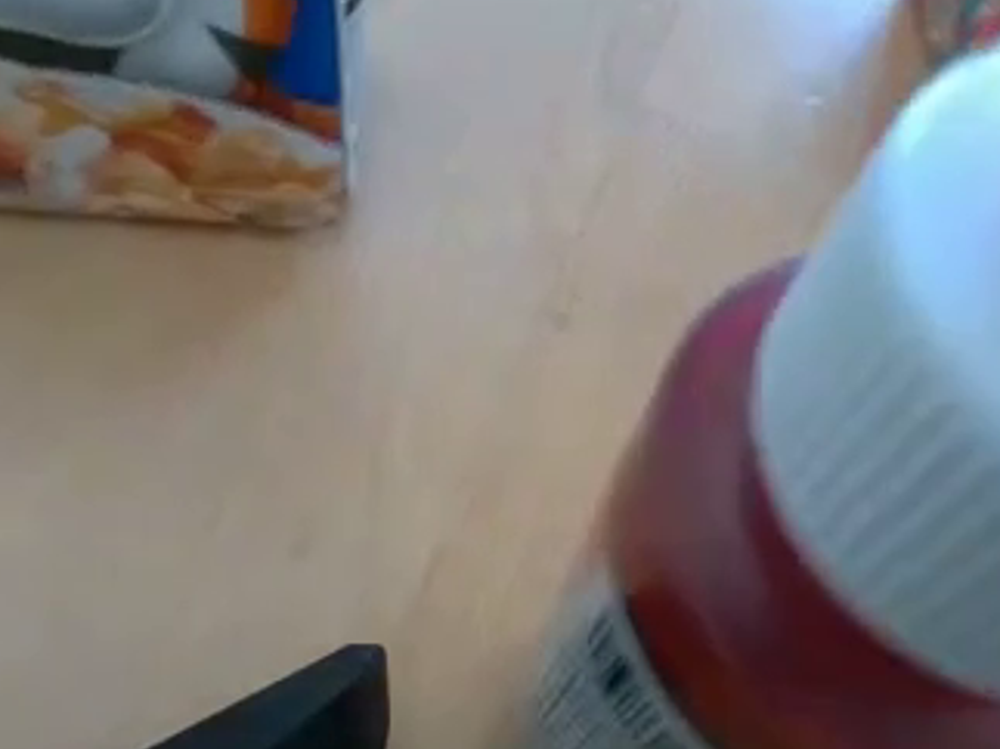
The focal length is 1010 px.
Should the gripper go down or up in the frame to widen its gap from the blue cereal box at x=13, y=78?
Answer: Down
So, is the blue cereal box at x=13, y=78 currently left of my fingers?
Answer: Yes
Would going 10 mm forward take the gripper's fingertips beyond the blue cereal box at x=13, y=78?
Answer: No
